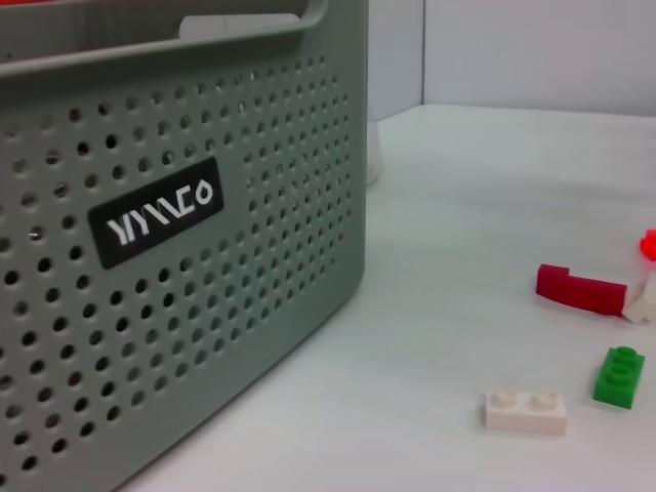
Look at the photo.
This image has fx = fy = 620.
Q: From the camera's viewpoint, is the dark red block at x=581, y=290 closer in than the spot at pixel x=513, y=414?
A: nope
Q: Depth estimate for the white block at x=525, y=411, please.
A: It's 25.9 cm away.
Q: The spot at pixel x=203, y=215 or the spot at pixel x=78, y=90, which one's closer?
A: Looks like the spot at pixel x=78, y=90.
